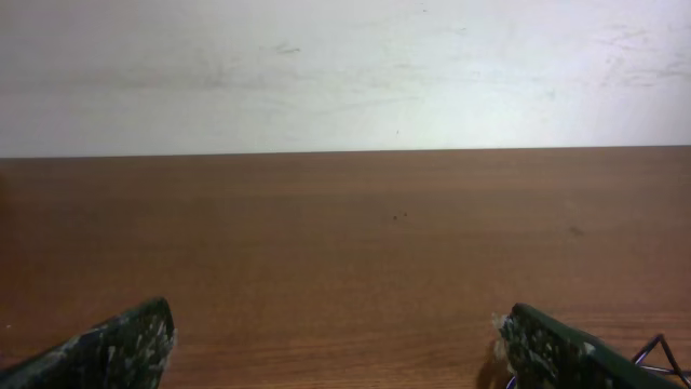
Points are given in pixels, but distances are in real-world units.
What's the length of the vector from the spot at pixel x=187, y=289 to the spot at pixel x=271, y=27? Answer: About 393 mm.
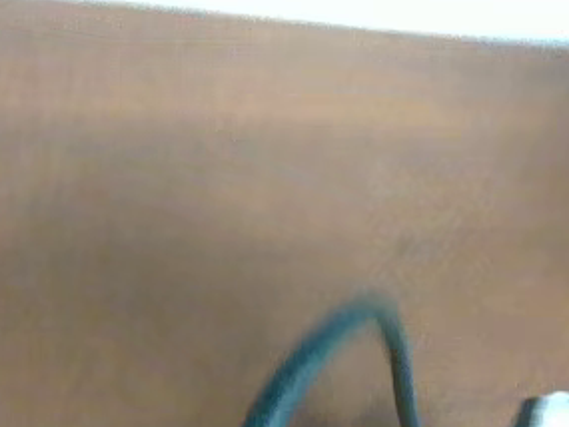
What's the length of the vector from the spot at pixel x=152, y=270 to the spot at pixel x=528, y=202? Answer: About 315 mm.
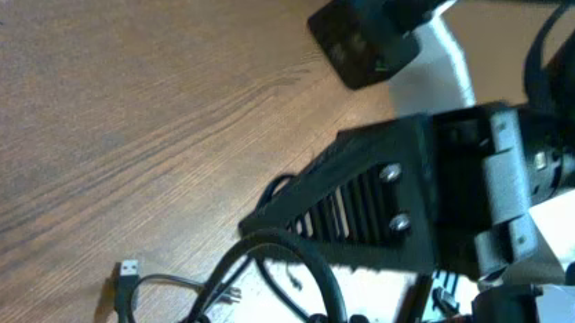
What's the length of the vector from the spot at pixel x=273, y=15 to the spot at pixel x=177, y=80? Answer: About 221 mm.
